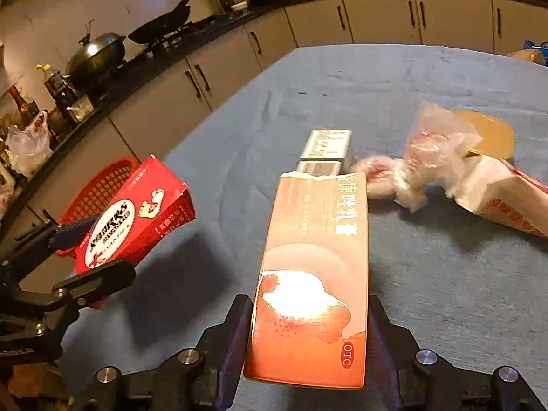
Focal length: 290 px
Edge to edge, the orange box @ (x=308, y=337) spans 4.5 centimetres.
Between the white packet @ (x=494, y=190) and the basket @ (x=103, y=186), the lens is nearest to the white packet.
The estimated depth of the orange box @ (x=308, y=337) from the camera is 10.5 centimetres.
